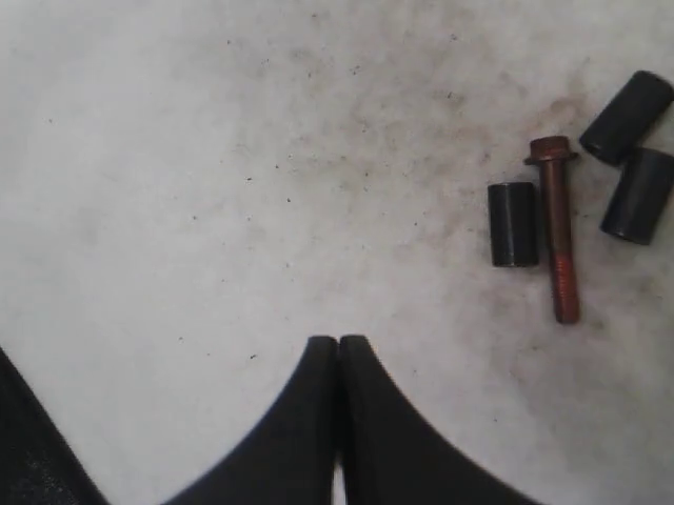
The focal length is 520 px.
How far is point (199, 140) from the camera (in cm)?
27.9
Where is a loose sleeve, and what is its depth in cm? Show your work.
Pixel: (514, 223)
Edge pixels: (511, 182), (514, 266)
Size in pixels = sqrt((514 - 511)^2 + (266 - 182)^2) = 84 px
True size ≈ 3.4 cm
Depth = focal length * true size / size in pixels = 520 * 3.4 / 84 = 21.0 cm
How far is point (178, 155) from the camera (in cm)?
28.3
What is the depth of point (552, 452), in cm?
21.2
